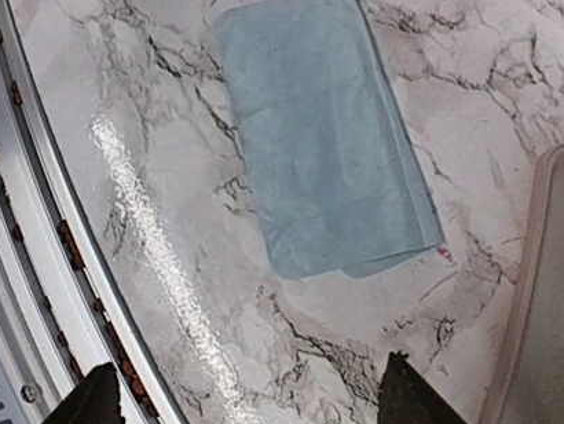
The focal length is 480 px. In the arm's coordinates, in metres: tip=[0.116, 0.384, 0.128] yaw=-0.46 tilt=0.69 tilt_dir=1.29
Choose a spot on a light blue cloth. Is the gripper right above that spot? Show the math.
Light blue cloth: at (336, 179)
Going straight down, the gripper lands at: (286, 320)
Offset right in the picture ≈ 0.025 m
Offset up in the picture ≈ 0.064 m
Picture right, in the arm's axes = (cos(yaw), sin(yaw)) = (cos(-0.46), sin(-0.46)) = (0.896, -0.444)
Picture up, in the arm's axes = (-sin(yaw), cos(yaw)) = (0.444, 0.896)
Move = offset right × picture right + offset up × picture up = 0.025 × (0.896, -0.444) + 0.064 × (0.444, 0.896) = (0.051, 0.046) m
Goal = tip + move = (0.116, 0.384) + (0.051, 0.046) = (0.167, 0.430) m
Length of the move = √(0.051² + 0.046²) = 0.069 m
Lined up (within 0.02 m)? 0.069 ≥ 0.02, so no
